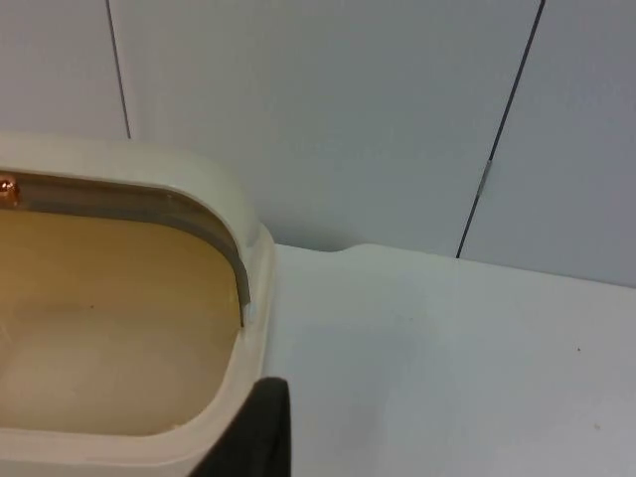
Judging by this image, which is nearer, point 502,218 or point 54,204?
point 54,204

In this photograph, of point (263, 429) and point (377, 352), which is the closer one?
point (263, 429)

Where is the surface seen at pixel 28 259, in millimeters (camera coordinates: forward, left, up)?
(597, 282, -4)

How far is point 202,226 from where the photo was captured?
1.271ft

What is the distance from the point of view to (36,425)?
53.4 centimetres

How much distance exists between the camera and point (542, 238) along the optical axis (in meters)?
0.697

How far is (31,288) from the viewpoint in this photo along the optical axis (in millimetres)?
626

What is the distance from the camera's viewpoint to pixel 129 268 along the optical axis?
1.926 ft

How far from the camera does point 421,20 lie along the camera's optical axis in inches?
21.52

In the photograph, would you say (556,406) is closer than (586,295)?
Yes

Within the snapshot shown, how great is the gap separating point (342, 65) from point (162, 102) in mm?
202

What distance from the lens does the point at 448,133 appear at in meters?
0.622

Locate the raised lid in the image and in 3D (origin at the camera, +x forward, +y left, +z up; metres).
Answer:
(150, 174), at (0.379, 0.104, 0.051)

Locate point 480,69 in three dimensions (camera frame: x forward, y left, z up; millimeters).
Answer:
(569, -152, 174)

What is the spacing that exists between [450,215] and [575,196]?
0.131m

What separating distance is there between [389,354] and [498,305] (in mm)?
153

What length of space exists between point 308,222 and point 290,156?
9.6 centimetres

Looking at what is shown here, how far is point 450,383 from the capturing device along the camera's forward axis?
0.598m
